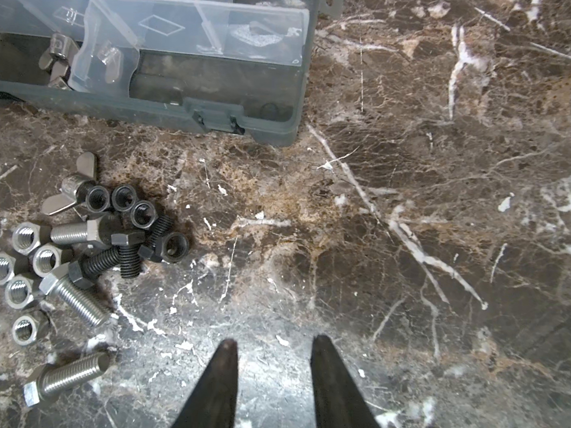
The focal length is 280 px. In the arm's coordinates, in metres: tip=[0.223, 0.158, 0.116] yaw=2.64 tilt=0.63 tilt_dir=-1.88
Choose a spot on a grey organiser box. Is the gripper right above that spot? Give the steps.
Grey organiser box: at (190, 30)
Where the gripper would land: (294, 293)
Gap right in the picture ≈ -0.069 m
Gap up in the picture ≈ 0.179 m
Picture right, in the arm's axes = (cos(yaw), sin(yaw)) = (cos(2.64), sin(2.64)) = (-0.877, 0.481)
Picture up, in the arm's axes = (-sin(yaw), cos(yaw)) = (-0.481, -0.877)
Move = gap right × picture right + gap up × picture up = -0.069 × (-0.877, 0.481) + 0.179 × (-0.481, -0.877) = (-0.026, -0.190) m
New position = tip + move = (0.223, 0.158) + (-0.026, -0.190) = (0.197, -0.032) m
Length of the move = √((-0.026)² + (-0.190)²) = 0.192 m
Lined up (within 0.02 m)? 0.192 ≥ 0.02, so no
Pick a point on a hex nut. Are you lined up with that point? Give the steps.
Hex nut: at (31, 234)
Where the gripper would land: (294, 293)
Gap right in the picture ≈ -0.217 m
Gap up in the picture ≈ 0.043 m
Picture right, in the arm's axes = (cos(yaw), sin(yaw)) = (cos(2.64), sin(2.64)) = (-0.877, 0.481)
Picture up, in the arm's axes = (-sin(yaw), cos(yaw)) = (-0.481, -0.877)
Move = gap right × picture right + gap up × picture up = -0.217 × (-0.877, 0.481) + 0.043 × (-0.481, -0.877) = (0.170, -0.142) m
New position = tip + move = (0.223, 0.158) + (0.170, -0.142) = (0.393, 0.016) m
Length of the move = √(0.170² + (-0.142)²) = 0.222 m
Lined up (within 0.02 m)? 0.222 ≥ 0.02, so no
